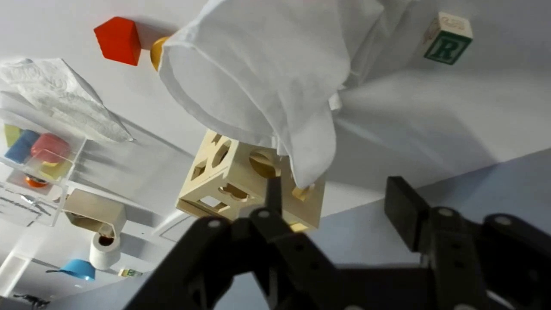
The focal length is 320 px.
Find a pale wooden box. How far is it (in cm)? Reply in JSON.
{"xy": [248, 180], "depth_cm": 34.7}
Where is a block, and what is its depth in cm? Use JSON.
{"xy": [448, 41], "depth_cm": 27.7}
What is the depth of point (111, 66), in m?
0.433
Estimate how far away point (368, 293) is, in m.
0.085
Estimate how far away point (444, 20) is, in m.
0.278
